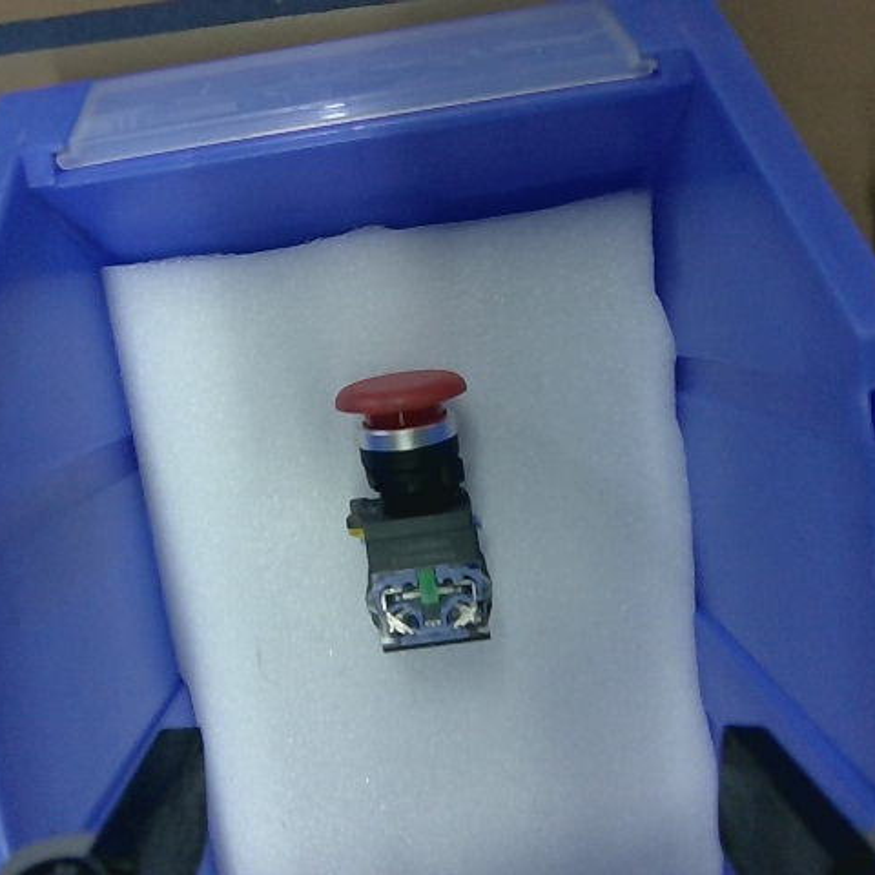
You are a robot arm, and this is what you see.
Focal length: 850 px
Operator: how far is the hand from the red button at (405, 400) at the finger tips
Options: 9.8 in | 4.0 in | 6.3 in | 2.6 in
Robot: 4.0 in
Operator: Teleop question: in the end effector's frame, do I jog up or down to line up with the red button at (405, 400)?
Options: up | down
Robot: up
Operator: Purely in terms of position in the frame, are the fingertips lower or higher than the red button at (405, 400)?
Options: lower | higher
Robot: lower
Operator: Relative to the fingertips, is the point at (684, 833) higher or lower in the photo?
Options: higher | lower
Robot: lower
